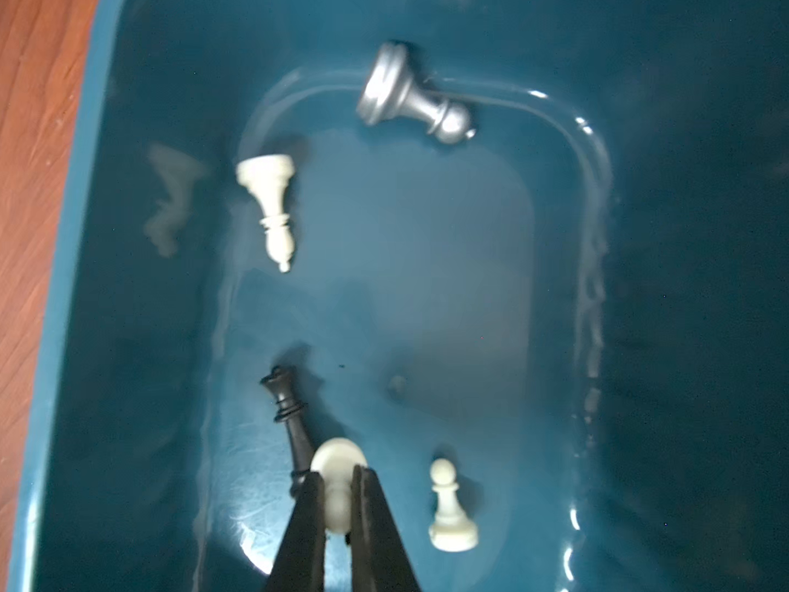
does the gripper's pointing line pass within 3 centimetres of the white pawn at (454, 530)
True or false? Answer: False.
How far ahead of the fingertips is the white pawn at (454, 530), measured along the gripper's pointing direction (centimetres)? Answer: 1.5 centimetres.
